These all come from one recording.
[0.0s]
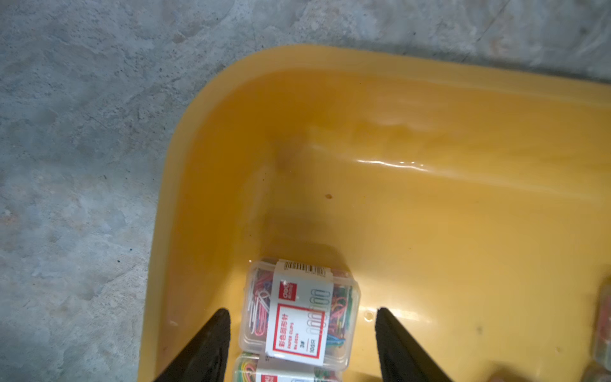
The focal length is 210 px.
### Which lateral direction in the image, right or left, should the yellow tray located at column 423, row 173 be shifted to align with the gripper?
left

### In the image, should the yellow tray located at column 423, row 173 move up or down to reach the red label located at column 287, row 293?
down

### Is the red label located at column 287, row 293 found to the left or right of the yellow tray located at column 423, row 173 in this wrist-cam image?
left

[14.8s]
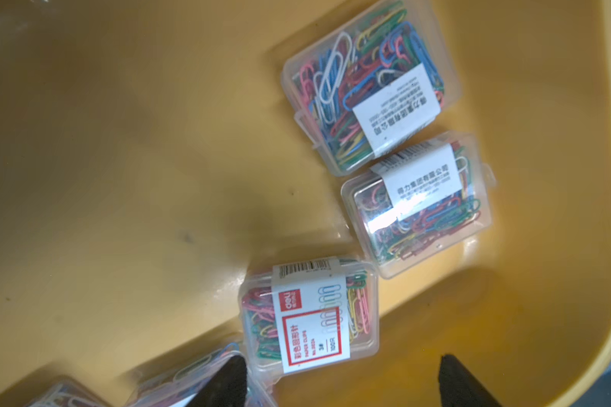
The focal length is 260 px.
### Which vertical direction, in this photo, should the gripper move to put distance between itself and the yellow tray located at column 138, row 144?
down

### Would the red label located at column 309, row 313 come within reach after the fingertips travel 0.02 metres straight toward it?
no

